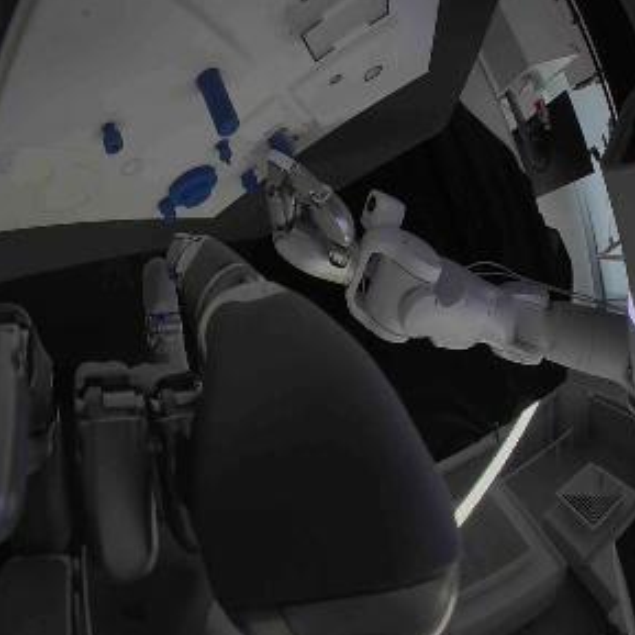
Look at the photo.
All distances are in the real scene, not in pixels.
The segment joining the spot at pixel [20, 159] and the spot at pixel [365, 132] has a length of 48.5 cm.
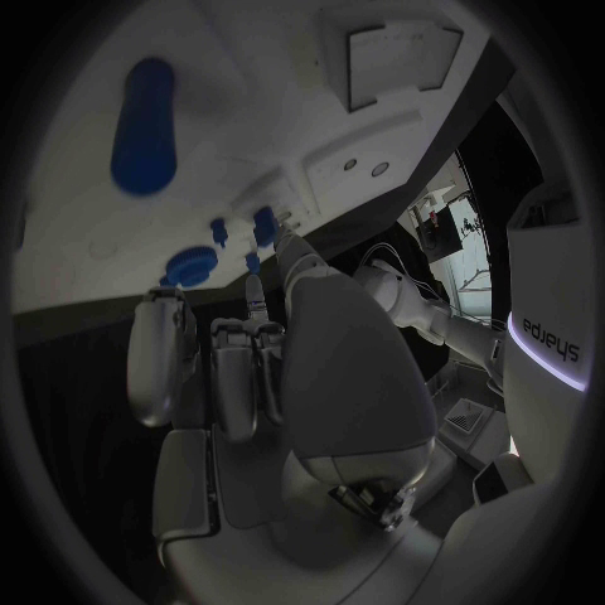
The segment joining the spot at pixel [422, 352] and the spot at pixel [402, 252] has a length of 69.1 cm.
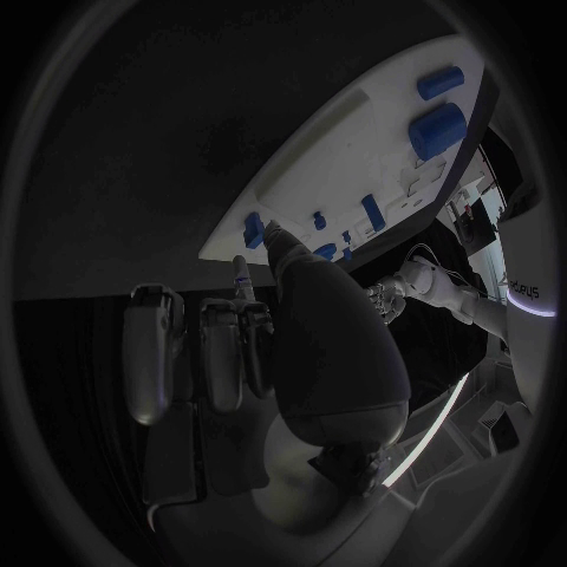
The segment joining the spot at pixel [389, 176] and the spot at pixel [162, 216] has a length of 27.7 cm.
